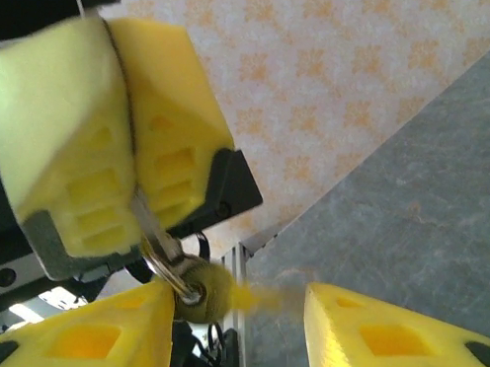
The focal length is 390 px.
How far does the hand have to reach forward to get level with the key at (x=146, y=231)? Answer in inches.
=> Approximately 0.3 in
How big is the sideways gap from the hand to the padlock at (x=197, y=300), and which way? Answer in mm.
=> Left by 10 mm
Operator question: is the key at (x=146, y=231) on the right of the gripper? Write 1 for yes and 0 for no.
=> 0
